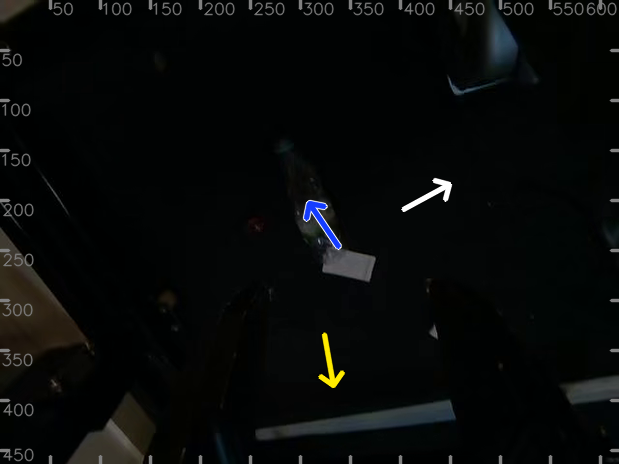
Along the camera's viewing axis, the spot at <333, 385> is 84.0 cm out.
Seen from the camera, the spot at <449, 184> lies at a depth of 60.0 cm.
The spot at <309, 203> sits 62.2 cm from the camera.
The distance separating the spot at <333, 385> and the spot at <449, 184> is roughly 49.7 cm.
